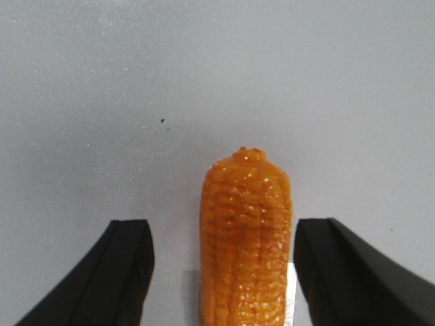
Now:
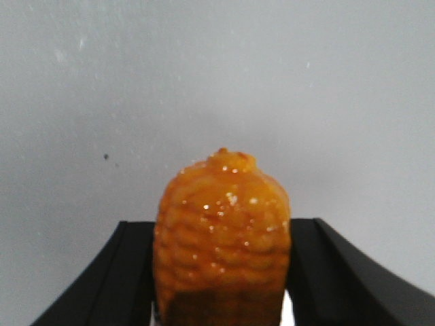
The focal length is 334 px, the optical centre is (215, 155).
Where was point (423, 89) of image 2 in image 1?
[415, 69]
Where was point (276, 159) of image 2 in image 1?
[294, 121]
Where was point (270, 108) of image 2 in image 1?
[290, 80]
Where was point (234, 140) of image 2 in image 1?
[260, 104]
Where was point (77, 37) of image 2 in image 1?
[139, 17]
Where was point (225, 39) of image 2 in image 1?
[255, 23]
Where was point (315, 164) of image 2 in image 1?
[326, 126]
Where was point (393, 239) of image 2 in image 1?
[388, 190]
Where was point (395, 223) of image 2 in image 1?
[390, 178]
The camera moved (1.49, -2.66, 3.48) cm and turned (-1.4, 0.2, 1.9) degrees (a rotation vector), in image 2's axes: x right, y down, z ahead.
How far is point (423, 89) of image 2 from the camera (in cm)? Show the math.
Same point in image 1: (415, 69)
Lens distortion: small
Corrected for the turn = (415, 69) rotated by (1.4, -0.2, -1.9) degrees = (412, 54)
Parallax in y = 54 − 89 = -35 px
Pixels from centre = 54 − 155 = -101 px
Depth = (focal length × move down − pixels from centre × move ahead) ÷ parallax = (334 × (-2.66) − (-101) × 3.48) ÷ (-35) = (-888.44 − (-351.48)) ÷ (-35) = -536.96 ÷ (-35) = 15.3 cm
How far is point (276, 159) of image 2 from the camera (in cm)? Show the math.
Same point in image 1: (294, 121)
Lens distortion: small
Corrected for the turn = (294, 121) rotated by (1.4, -0.2, -1.9) degrees = (292, 110)
Parallax in y = 110 − 159 = -49 px
Pixels from centre = 110 − 155 = -45 px
Depth = (focal length × move down − pixels from centre × move ahead) ÷ parallax = (334 × (-2.66) − (-45) × 3.48) ÷ (-49) = (-888.44 − (-156.6)) ÷ (-49) = -731.84 ÷ (-49) = 14.9 cm
